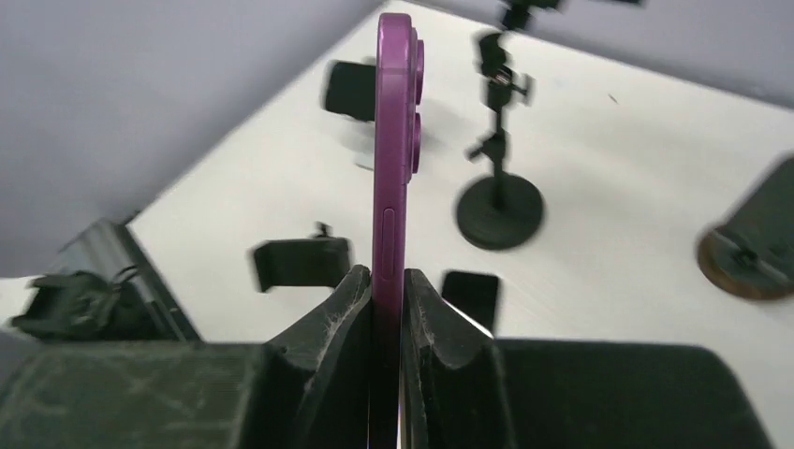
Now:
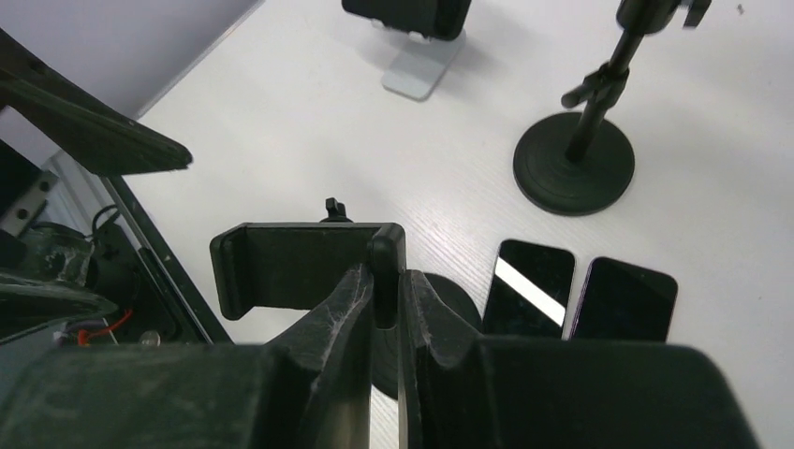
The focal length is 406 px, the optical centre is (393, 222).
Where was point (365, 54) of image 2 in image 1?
[342, 141]
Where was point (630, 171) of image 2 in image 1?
[541, 214]
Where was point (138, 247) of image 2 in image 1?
[148, 301]
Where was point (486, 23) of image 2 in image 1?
[432, 115]
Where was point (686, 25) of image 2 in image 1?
[522, 102]
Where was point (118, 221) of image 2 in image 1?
[134, 280]
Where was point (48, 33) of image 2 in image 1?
[97, 133]
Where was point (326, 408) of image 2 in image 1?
on the gripper
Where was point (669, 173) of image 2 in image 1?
[572, 214]
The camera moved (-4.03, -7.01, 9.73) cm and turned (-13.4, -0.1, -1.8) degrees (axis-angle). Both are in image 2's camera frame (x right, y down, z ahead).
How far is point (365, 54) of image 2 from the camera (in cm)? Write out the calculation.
Match in image 1: (342, 141)
Lens distortion: small
Corrected for the turn = (342, 141) rotated by (13.4, 0.1, 1.8) degrees = (343, 34)
Shift in x = 343 − 365 = -22 px
Pixels from centre = 343 − 393 = -50 px
Depth = (focal length × move right − pixels from centre × move ahead) / shift = (406 × (-4.03) − (-50) × 9.73) / (-22) = (-1636.18 − (-486.5)) / (-22) = -1149.68 / (-22) = 52.3 cm
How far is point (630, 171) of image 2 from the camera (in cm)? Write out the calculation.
Match in image 1: (541, 214)
Lens distortion: small
Corrected for the turn = (541, 214) rotated by (13.4, 0.1, 1.8) degrees = (548, 122)
Shift in x = 548 − 630 = -82 px
Pixels from centre = 548 − 393 = 155 px
Depth = (focal length × move right − pixels from centre × move ahead) / shift = (406 × (-4.03) − 155 × 9.73) / (-82) = (-1636.18 − 1508.15) / (-82) = -3144.33 / (-82) = 38.3 cm
